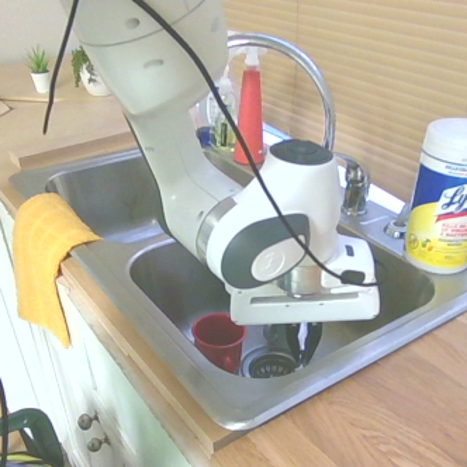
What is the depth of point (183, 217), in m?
0.60
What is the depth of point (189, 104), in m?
0.43
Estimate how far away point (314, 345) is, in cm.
78.6
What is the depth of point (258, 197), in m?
0.56
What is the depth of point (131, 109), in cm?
44.1
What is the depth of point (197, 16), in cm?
38.1
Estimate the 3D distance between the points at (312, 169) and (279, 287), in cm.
18.4
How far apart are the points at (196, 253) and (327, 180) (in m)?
0.16
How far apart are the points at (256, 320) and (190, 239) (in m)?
0.19
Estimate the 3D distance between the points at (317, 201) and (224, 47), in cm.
21.2
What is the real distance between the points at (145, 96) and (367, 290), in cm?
39.0
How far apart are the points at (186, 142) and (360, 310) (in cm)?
31.5
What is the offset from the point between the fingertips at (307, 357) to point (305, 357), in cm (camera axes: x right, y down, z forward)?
-0.4, -0.2, -1.6
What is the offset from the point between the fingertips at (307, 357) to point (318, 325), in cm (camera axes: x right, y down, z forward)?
0.8, -5.1, -6.4
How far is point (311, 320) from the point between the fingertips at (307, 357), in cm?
9.9
